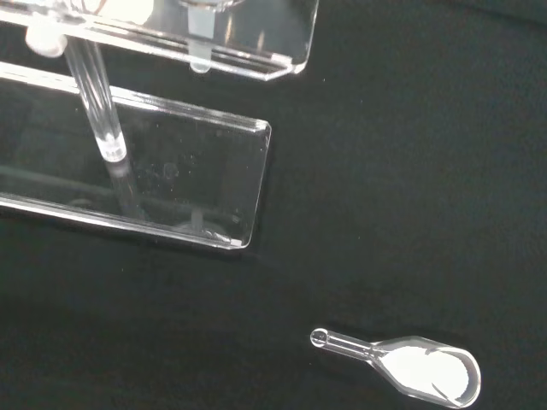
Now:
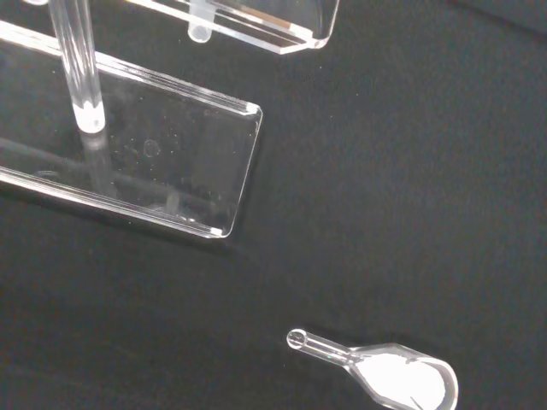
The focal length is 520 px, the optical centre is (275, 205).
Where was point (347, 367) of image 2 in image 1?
[370, 361]
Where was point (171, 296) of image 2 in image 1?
[199, 306]
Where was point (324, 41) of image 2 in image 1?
[302, 65]
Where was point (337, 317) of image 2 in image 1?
[357, 314]
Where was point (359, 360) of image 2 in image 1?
[381, 353]
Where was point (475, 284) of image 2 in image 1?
[491, 273]
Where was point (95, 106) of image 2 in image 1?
[116, 137]
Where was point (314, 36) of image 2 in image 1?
[292, 62]
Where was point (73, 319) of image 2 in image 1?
[111, 333]
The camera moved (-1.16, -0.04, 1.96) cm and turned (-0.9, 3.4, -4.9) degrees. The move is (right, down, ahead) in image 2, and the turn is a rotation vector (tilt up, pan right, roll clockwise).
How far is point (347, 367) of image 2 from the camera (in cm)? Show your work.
Same point in image 1: (370, 361)
Lens distortion: small
Without the rotation = (370, 361) rotated by (0.9, -3.4, 4.9) degrees = (325, 357)
Shift in x = 325 - 347 = -22 px
Pixels from centre = 325 - 275 = 50 px
Depth = (focal length * move right - pixels from centre * move ahead) / shift = (520 * (-1.16) - 50 * 1.96) / (-22) = (-603.2 - 98) / (-22) = -701.2 / (-22) = 31.9 cm
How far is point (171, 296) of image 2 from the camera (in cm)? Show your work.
Same point in image 1: (199, 306)
Lens distortion: small
Without the rotation = (199, 306) rotated by (0.9, -3.4, 4.9) degrees = (159, 290)
Shift in x = 159 - 171 = -12 px
Pixels from centre = 159 - 275 = -116 px
Depth = (focal length * move right - pixels from centre * move ahead) / shift = (520 * (-1.16) - (-116) * 1.96) / (-12) = (-603.2 - (-227.36)) / (-12) = -375.84 / (-12) = 31.3 cm
